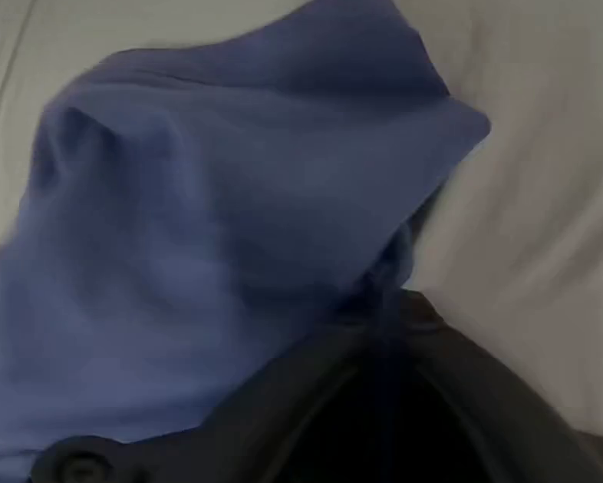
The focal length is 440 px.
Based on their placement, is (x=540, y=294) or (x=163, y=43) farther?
(x=163, y=43)

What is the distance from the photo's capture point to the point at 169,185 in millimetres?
129

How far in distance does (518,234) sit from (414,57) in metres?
0.063

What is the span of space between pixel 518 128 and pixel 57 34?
0.574ft

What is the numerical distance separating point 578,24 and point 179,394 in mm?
178

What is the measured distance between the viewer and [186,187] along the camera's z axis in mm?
127

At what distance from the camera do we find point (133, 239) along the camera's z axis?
5.35 inches

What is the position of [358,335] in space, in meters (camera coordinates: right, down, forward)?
(0.012, 0.021, 0.095)

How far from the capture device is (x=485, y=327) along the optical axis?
120 millimetres

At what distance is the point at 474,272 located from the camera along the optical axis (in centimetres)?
11.9

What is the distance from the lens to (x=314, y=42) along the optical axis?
0.419 ft

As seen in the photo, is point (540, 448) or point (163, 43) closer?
point (540, 448)

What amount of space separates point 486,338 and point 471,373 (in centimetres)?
4.8

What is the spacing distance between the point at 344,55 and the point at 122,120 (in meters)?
0.075

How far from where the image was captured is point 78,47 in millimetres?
144

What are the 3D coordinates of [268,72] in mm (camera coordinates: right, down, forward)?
(-12, -52, 131)

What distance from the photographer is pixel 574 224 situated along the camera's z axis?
113 mm

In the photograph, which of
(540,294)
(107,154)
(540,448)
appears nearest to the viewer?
(540,448)

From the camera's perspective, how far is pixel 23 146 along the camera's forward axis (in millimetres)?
145

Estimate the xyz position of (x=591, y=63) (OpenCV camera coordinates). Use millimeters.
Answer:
(96, -55, 113)

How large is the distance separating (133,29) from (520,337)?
0.164 m

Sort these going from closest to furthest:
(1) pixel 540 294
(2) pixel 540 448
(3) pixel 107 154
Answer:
(2) pixel 540 448
(1) pixel 540 294
(3) pixel 107 154
